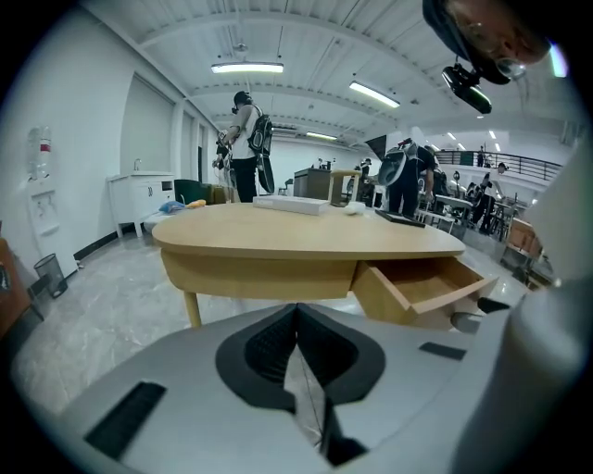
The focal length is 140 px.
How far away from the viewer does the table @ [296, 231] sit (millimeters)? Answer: 278 mm
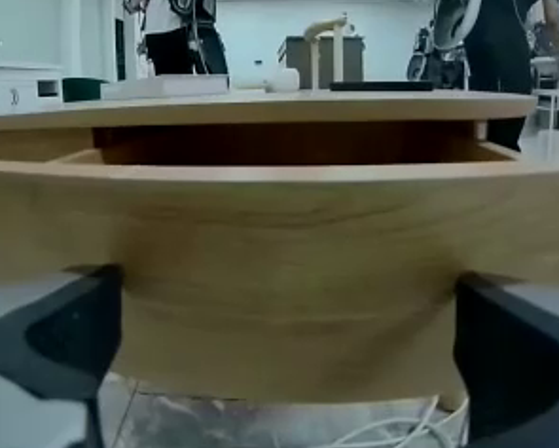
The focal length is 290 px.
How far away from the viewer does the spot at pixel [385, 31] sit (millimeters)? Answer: 4892 mm
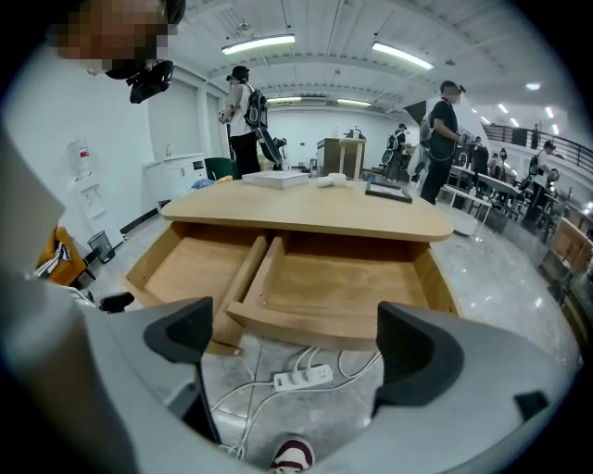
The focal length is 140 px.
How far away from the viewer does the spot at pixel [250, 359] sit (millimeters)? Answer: 374 mm
